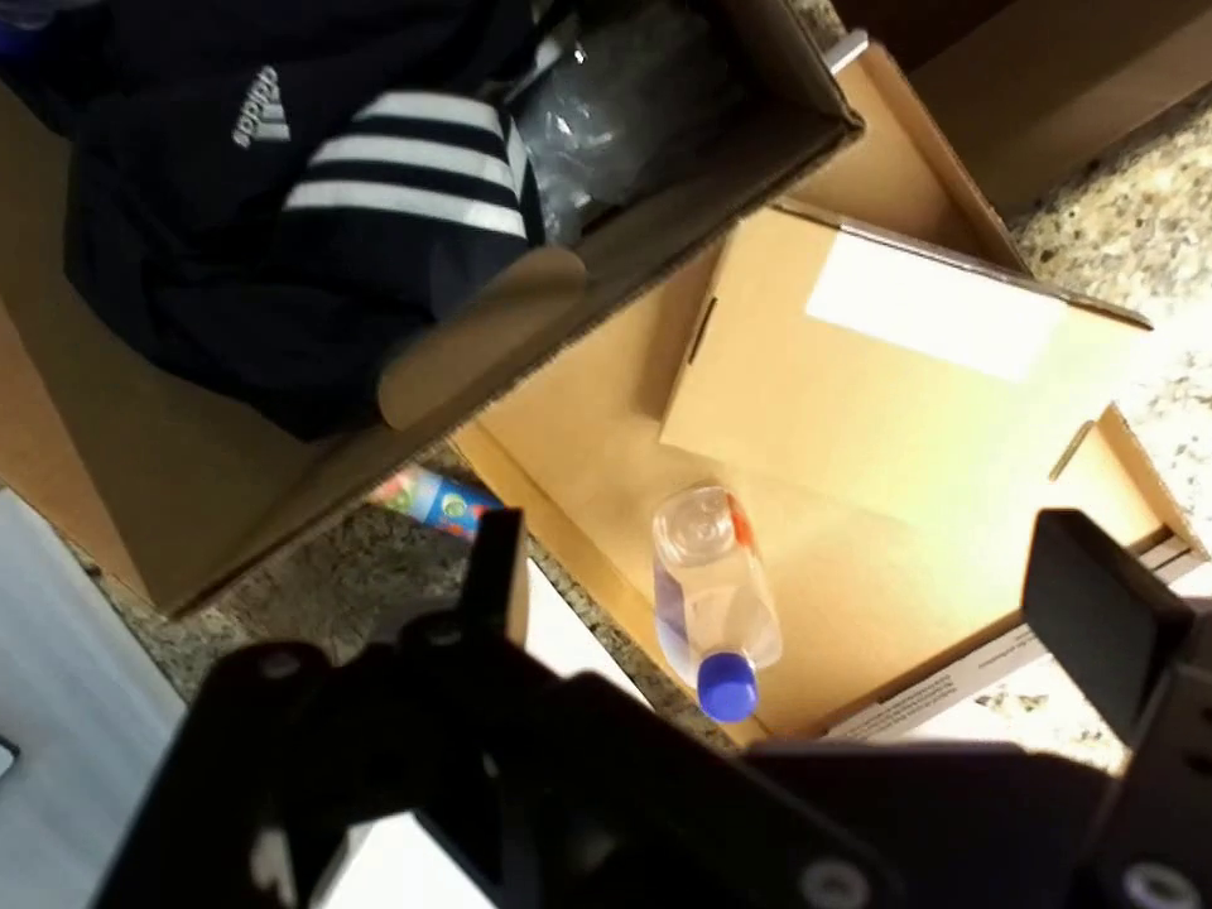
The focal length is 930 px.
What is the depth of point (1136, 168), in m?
0.531
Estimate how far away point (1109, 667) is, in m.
0.136
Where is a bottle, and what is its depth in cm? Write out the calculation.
Location: (713, 597)
Endpoints: (656, 622), (767, 589)
Size in the image = √((767 - 656)² + (622 - 589)²) = 116 px
Real size ≈ 6.5 cm
Depth = focal length × real size / size in the image = 930 × 6.5 / 116 = 52.1 cm
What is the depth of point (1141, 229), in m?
0.545
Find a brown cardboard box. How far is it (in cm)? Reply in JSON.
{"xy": [158, 471], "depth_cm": 40.1}
